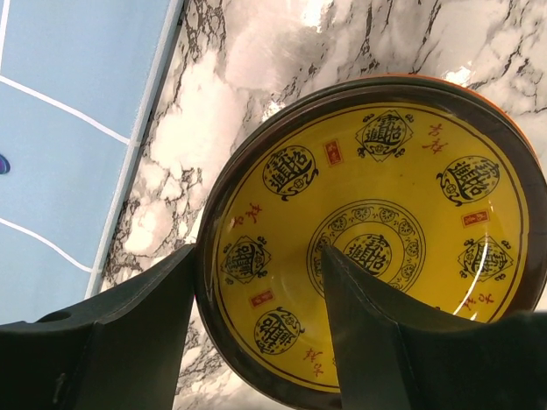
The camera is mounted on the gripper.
[request] Using depth, how far is the mustard-yellow plate at column 386, row 170 from the point at column 498, row 163?
[reply] 4.6 cm
[request] Using depth, how far is the point at column 168, row 378 from the point at column 501, row 103?
[reply] 18.5 cm
[request] Using depth, how far is the point at column 191, row 236 from the point at column 345, row 166?
[reply] 10.3 cm
[request] Using depth, how far is the point at column 124, row 383 from the point at column 284, row 291?
[reply] 8.4 cm
[request] Which one is more distant from the lens: the point at column 124, row 383 or the mustard-yellow plate at column 386, row 170?
[reply] the mustard-yellow plate at column 386, row 170
[request] Distance from camera: which is greater, the point at column 501, row 103 or the point at column 498, row 163?
[reply] the point at column 501, row 103
